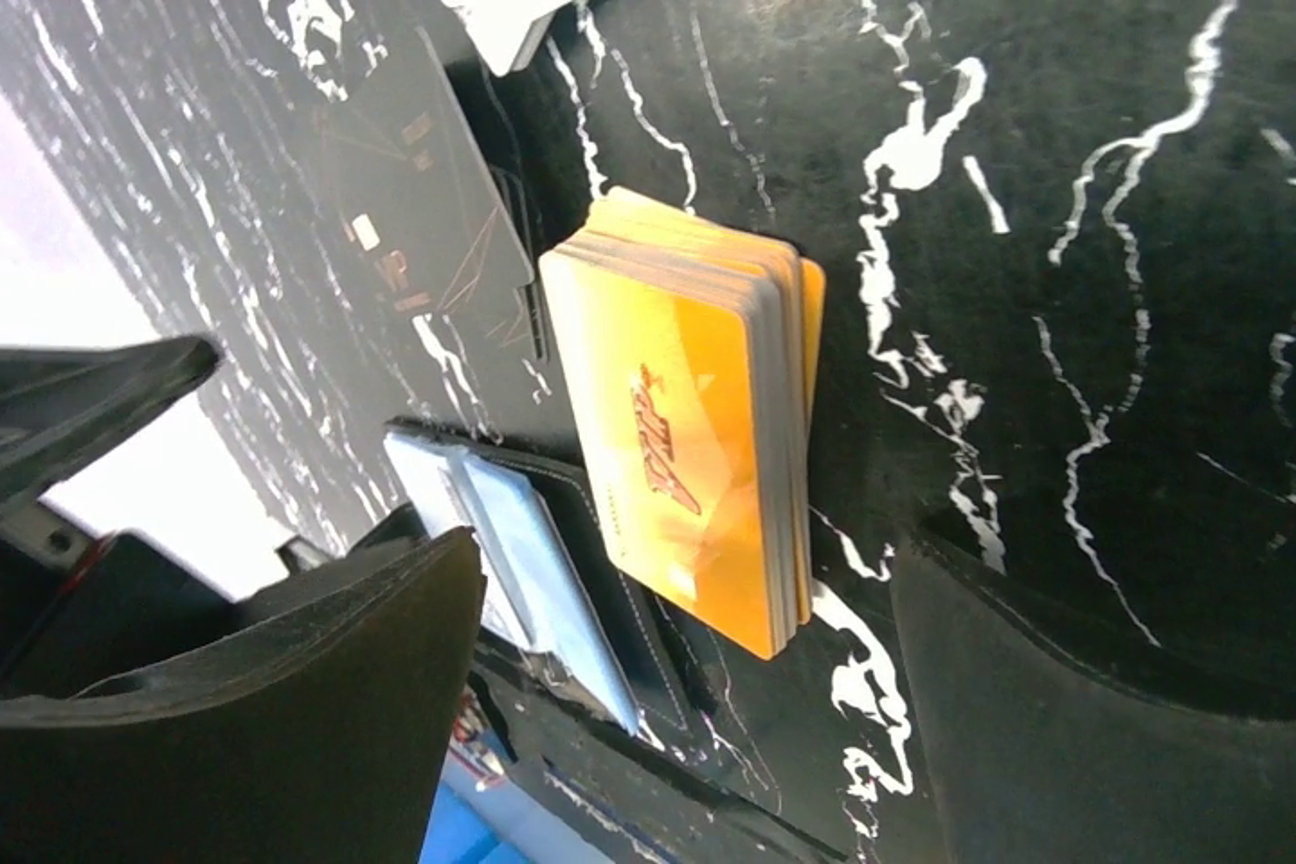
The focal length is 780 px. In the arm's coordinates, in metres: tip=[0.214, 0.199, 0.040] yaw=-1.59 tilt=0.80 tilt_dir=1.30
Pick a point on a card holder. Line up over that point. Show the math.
Card holder: pixel (618, 594)
Spot straight below the gripper: (725, 510)
Offset right in the image ≈ -0.052 m
Offset up in the image ≈ -0.081 m
Image right, in the arm's axes = (cos(yaw), sin(yaw)) = (cos(-1.59), sin(-1.59)) = (-0.019, -1.000)
Image up, in the arm's axes = (-sin(yaw), cos(yaw)) = (1.000, -0.019)
Move = offset right × image right + offset up × image up = -0.052 × (-0.019, -1.000) + (-0.081) × (1.000, -0.019) = (-0.080, 0.054) m
Target = tip + move = (0.214, 0.199) + (-0.080, 0.054) = (0.134, 0.253) m
Distance to move = √((-0.080)² + 0.054²) = 0.097 m
Lined up already (within 0.02 m)? 0.097 ≥ 0.02, so no
